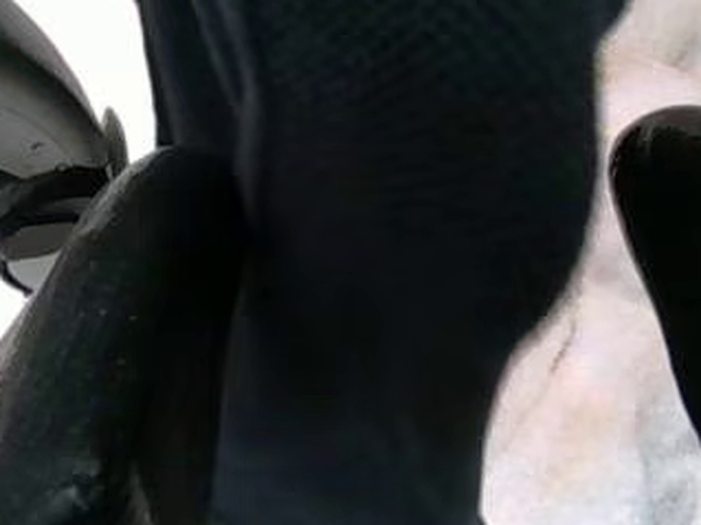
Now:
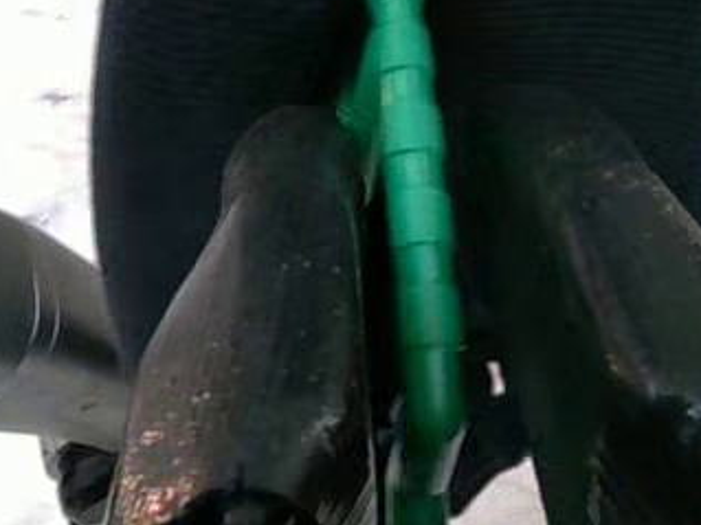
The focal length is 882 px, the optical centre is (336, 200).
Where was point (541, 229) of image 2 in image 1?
on the gripper
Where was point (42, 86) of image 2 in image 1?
out of view
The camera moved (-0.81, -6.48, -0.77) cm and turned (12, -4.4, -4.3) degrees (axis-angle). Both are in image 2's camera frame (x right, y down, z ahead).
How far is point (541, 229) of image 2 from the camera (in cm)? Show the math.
In image 1: it moves with the camera, so can't triangulate
Depth by eye ≈ 6.9 cm
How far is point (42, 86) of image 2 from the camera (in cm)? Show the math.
In image 1: out of view, so can't triangulate
Depth by eye ≈ 120.2 cm
